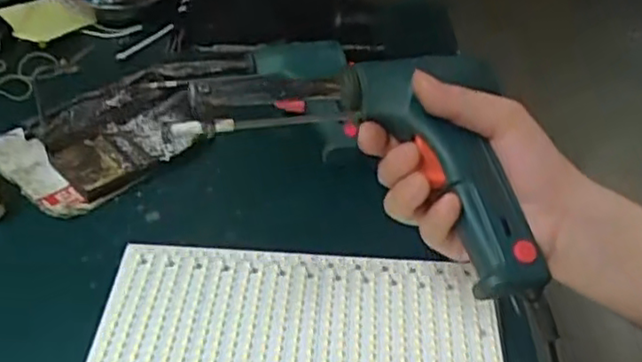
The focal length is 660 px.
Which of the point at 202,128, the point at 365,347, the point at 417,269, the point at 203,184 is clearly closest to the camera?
the point at 202,128

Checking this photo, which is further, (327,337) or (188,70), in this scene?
(188,70)

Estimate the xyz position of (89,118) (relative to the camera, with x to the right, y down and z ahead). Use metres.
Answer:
(-0.190, -0.051, 0.545)

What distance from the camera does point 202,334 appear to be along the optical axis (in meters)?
0.389

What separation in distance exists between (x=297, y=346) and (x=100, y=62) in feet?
1.244

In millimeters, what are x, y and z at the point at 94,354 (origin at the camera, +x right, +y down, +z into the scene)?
(-128, 98, 376)

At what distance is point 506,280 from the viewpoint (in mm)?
330

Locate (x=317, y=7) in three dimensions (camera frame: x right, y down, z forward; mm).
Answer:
(-3, -175, 669)

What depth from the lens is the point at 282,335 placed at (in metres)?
0.392

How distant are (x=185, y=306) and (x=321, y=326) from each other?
84 millimetres

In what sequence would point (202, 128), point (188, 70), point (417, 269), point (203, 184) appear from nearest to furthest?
point (202, 128)
point (417, 269)
point (203, 184)
point (188, 70)

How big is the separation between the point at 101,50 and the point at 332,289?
1.262 feet

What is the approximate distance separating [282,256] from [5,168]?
246 millimetres

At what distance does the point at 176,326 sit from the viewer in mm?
394

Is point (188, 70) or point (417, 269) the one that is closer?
point (417, 269)

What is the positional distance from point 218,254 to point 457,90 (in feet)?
0.620

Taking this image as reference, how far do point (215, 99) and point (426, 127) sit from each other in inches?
4.45

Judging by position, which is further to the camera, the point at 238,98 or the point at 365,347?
the point at 365,347

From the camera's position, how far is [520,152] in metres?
0.360

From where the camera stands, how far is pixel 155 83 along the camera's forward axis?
0.574 m

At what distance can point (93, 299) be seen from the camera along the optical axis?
0.438 metres

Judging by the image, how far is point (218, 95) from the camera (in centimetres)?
34.4

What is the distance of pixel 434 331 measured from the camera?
15.68 inches
